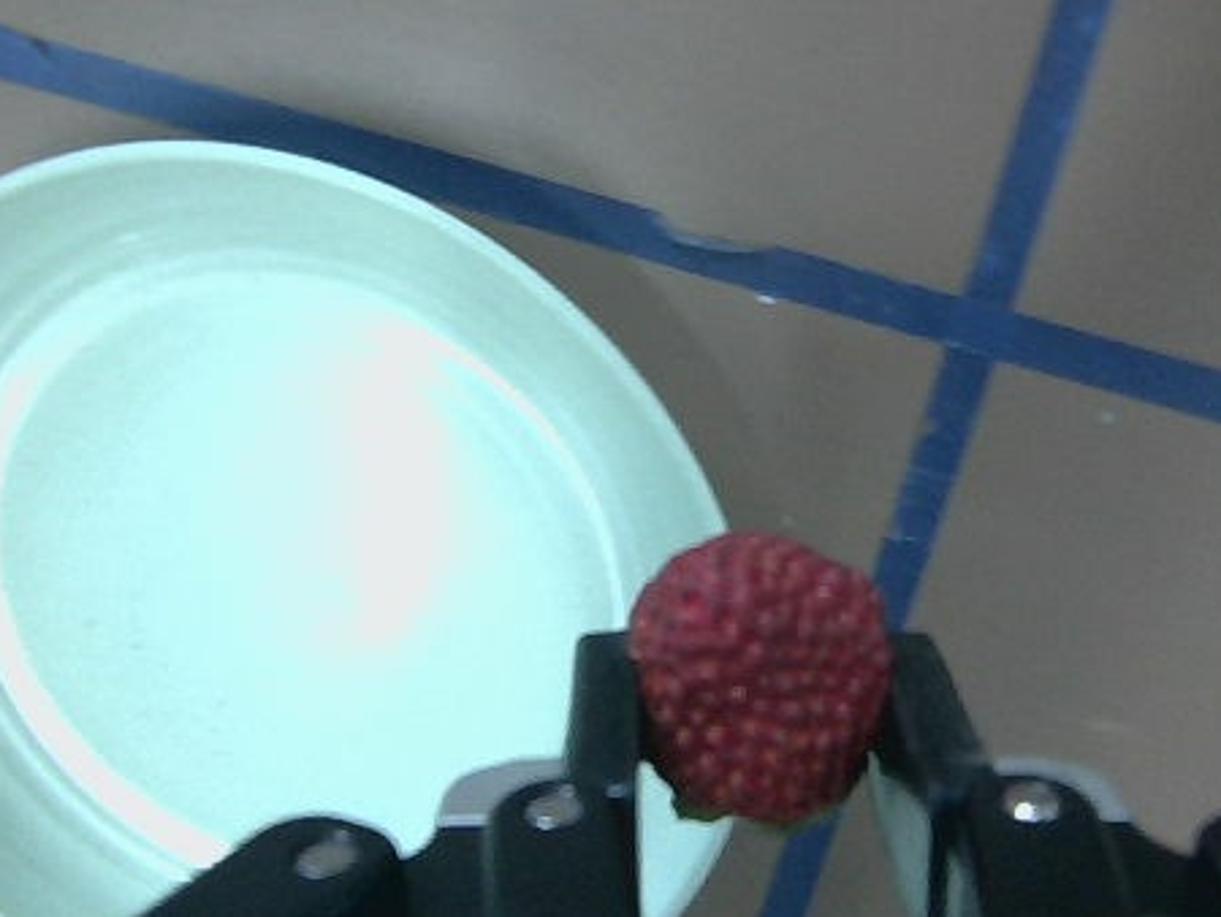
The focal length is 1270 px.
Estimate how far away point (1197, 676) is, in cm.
25.7
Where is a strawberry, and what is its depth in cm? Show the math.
Location: (758, 636)
Edges: (759, 533), (759, 820)
Size in the image = 820 - 533 = 287 px
Real size: about 3.2 cm
Depth = focal length * real size / size in the image = 1270 * 3.2 / 287 = 14.2 cm
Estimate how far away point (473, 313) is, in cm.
23.5
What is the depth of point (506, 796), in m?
0.112
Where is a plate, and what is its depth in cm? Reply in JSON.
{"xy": [221, 489], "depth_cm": 26.2}
